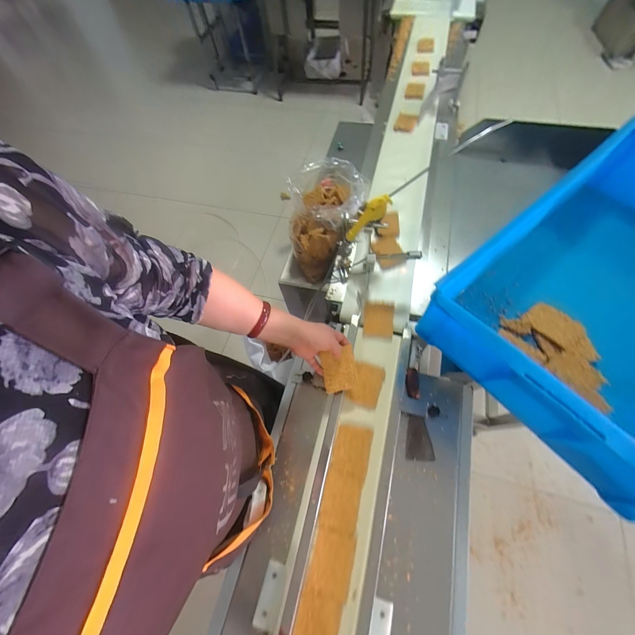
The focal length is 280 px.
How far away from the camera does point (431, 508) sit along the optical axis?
0.50m

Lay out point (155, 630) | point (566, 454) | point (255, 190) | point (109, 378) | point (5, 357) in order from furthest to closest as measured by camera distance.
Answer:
point (255, 190) → point (566, 454) → point (155, 630) → point (109, 378) → point (5, 357)

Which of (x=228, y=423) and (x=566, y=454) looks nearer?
(x=228, y=423)

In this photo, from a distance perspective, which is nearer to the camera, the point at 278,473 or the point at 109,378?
the point at 109,378

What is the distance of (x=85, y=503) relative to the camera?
0.16 metres

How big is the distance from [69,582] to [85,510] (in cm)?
3.4

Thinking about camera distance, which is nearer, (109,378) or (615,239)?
(109,378)

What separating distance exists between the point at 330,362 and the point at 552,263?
0.53 metres

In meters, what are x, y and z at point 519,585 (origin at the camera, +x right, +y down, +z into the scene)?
(0.706, 0.940, 0.974)

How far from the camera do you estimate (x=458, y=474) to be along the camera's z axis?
1.692ft

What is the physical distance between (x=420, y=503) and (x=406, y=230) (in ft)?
2.36

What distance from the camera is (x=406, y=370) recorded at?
601mm

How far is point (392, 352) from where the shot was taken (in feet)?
2.06

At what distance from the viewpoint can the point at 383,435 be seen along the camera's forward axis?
0.56m

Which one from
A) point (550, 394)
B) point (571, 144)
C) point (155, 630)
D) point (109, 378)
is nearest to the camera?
point (109, 378)

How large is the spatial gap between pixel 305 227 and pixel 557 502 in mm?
1383

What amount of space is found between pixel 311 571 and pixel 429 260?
0.72 meters

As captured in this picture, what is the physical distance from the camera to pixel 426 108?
41.59 inches

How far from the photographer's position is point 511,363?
0.37 meters

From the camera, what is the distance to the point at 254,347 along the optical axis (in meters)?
1.07

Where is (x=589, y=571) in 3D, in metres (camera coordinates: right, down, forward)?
(0.931, 0.870, 0.952)

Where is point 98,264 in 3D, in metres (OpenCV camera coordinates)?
(-0.160, -0.038, 0.203)

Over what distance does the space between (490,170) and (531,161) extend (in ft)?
0.37
